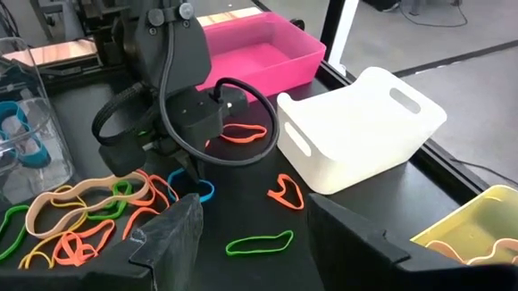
Cutting the print down the middle and keeping only the right piece, would you still have most of the yellow basket near column 483, row 222?
Answer:
Yes.
If only the left half of the picture were kept, would the part of the yellow basket near column 483, row 222 be cropped out?
Answer:
Yes.
If this image were projected onto a see-through screen, is the white basket near column 352, row 133 on the right or left for viewers on the projector's side?
Answer:
Right.
Should a rope on the white basket near column 352, row 133 be pulled leftwards to centre it in the frame?
Answer:
Yes.
